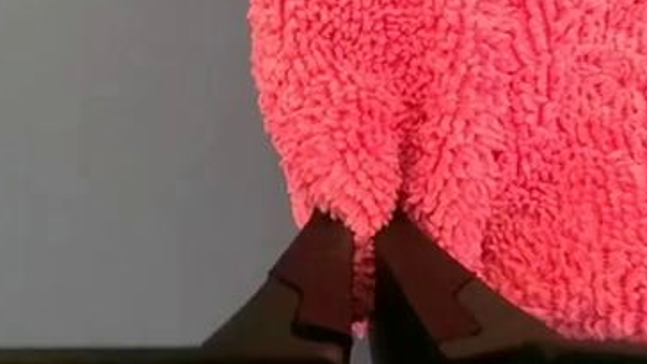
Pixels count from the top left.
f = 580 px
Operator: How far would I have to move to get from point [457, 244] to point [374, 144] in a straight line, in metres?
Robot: Approx. 0.026 m.
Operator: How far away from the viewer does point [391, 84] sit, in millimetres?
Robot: Approx. 113 mm.
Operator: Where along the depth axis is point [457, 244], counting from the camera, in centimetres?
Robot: Approx. 11.2 cm.
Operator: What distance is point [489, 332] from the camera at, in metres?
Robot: Approx. 0.063 m.
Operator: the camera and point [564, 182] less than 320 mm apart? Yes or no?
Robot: Yes.
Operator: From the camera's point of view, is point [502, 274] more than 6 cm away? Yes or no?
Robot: Yes.
